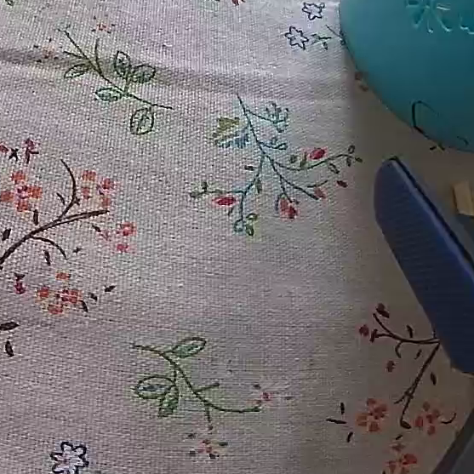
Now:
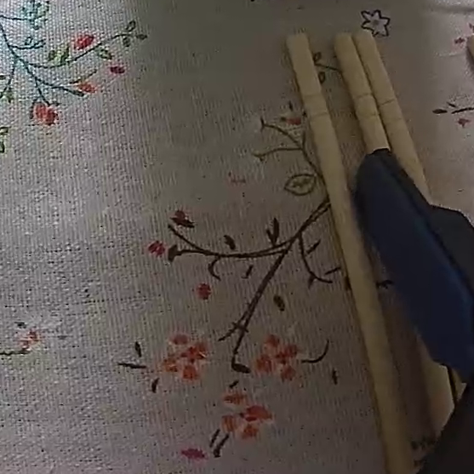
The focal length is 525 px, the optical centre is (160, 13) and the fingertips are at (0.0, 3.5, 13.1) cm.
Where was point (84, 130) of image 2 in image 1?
[317, 229]
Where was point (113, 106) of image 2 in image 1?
[339, 213]
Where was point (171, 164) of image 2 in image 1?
[376, 266]
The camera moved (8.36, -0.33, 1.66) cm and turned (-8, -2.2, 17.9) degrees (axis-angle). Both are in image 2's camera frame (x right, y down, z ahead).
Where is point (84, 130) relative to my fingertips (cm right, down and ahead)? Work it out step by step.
Same point in image 1: (317, 229)
Lens distortion: too large to triangulate
Depth ≈ 12.6 cm
Right of the camera = (x - centre x) × depth / focal length = (84 - 160) × 12.6 / 525 = -1.8 cm
Down from the camera = (y - centre y) × depth / focal length = (130 - 13) × 12.6 / 525 = 2.8 cm
From the fingertips = (right, down, depth) - fingertips = (-1.8, 2.8, 12.6) - (0.0, 3.5, 13.1) = (-1.8, -0.7, -0.5) cm
Would closing now pinch that exact spot? yes
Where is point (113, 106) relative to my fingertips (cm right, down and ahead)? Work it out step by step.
Same point in image 1: (339, 213)
Lens distortion: too large to triangulate
Depth ≈ 12.9 cm
Right of the camera = (x - centre x) × depth / focal length = (113 - 160) × 12.9 / 525 = -1.2 cm
Down from the camera = (y - centre y) × depth / focal length = (106 - 13) × 12.9 / 525 = 2.3 cm
From the fingertips = (right, down, depth) - fingertips = (-1.2, 2.3, 12.9) - (0.0, 3.5, 13.1) = (-1.2, -1.2, -0.2) cm
Would closing now pinch that exact spot? maybe
